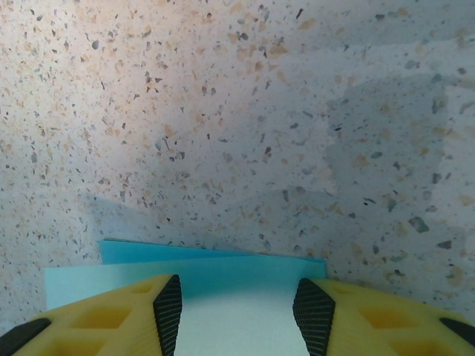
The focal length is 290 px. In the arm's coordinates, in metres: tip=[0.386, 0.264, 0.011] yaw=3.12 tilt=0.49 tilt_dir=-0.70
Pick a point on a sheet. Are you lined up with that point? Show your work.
Sheet: pixel (223, 271)
Going straight down, the gripper lands at: (249, 280)
Offset right in the image ≈ -0.010 m
Offset up in the image ≈ 0.001 m
Image right, in the arm's axes = (cos(yaw), sin(yaw)) = (cos(3.12), sin(3.12)) = (-1.000, 0.022)
Image up, in the arm's axes = (-sin(yaw), cos(yaw)) = (-0.022, -1.000)
Move = offset right × image right + offset up × image up = -0.010 × (-1.000, 0.022) + 0.001 × (-0.022, -1.000) = (0.010, -0.001) m
Target = tip + move = (0.386, 0.264) + (0.010, -0.001) = (0.396, 0.263) m
Length of the move = √(0.010² + (-0.001)²) = 0.010 m
Lined up (within 0.02 m)? 0.010 < 0.02, so yes
